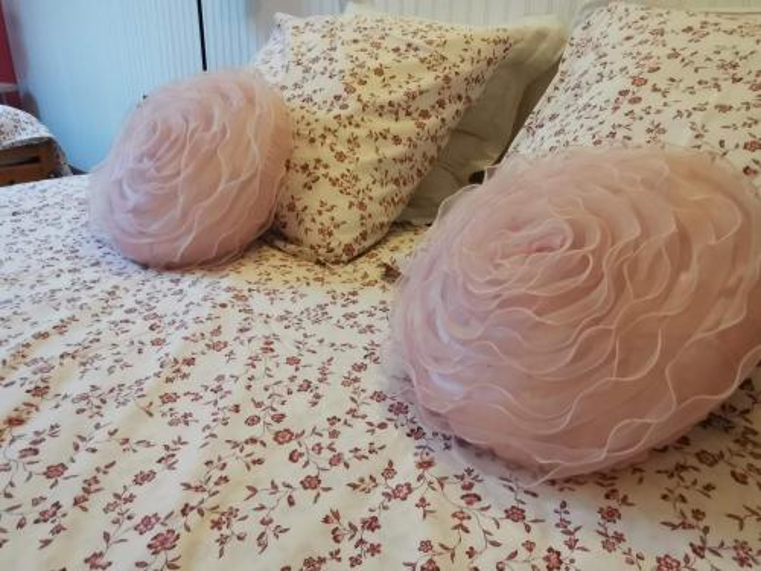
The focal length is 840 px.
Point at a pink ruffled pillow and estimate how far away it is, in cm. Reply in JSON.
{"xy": [195, 171], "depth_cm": 147.7}
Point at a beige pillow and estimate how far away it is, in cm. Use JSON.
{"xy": [370, 118], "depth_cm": 155.5}
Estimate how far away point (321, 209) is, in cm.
153.4
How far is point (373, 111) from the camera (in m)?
1.556
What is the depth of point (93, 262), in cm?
154.2
